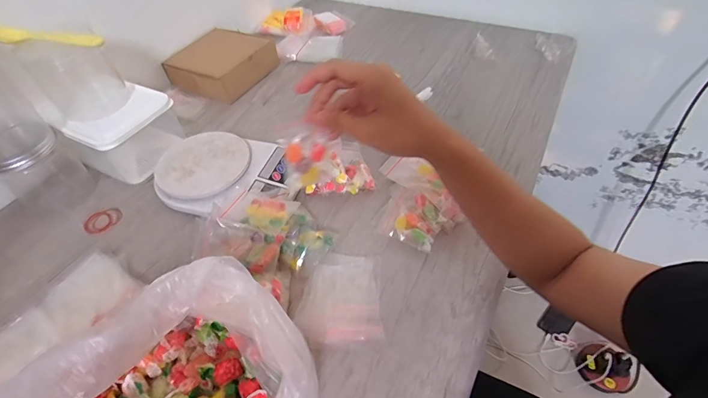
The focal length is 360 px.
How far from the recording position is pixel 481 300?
40.1cm

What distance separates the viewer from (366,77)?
277 millimetres

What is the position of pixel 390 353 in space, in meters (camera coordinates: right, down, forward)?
(0.037, 0.156, 0.367)

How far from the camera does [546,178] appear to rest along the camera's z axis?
109.0cm

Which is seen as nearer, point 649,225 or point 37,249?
point 37,249

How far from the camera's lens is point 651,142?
34.07 inches

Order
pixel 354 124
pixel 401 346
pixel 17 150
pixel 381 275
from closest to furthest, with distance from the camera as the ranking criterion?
1. pixel 354 124
2. pixel 401 346
3. pixel 381 275
4. pixel 17 150

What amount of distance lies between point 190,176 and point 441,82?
464 millimetres

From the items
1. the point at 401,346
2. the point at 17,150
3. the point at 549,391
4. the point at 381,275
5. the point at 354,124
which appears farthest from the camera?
the point at 549,391

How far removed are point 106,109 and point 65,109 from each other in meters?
0.052

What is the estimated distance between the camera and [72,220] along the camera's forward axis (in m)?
0.528

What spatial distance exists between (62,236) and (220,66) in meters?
0.382

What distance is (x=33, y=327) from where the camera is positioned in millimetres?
398

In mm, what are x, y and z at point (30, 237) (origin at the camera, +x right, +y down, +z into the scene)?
(-451, 54, 505)

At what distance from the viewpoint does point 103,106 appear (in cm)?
55.7

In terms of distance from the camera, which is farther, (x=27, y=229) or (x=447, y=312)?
(x=27, y=229)

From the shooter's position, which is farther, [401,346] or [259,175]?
[259,175]

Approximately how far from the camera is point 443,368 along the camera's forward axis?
1.165 feet

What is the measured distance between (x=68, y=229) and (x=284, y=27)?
23.91 inches

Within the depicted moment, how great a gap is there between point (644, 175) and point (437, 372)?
2.990 ft

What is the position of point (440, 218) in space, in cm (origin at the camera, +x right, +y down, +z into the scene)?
(10.3, 2.3, 43.3)

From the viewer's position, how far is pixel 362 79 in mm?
278

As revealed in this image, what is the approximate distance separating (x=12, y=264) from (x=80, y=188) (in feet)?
0.440
